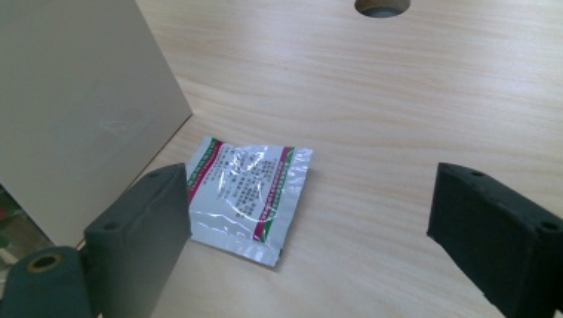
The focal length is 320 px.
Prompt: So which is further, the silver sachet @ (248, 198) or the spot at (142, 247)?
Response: I'd go with the silver sachet @ (248, 198).

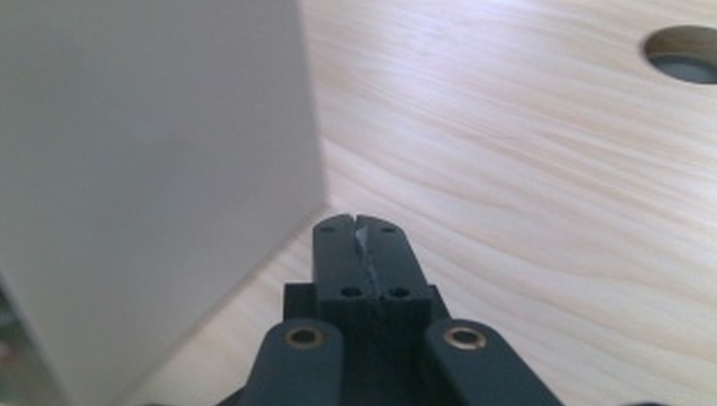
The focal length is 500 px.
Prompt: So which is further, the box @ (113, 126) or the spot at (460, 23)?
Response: I'd go with the spot at (460, 23).

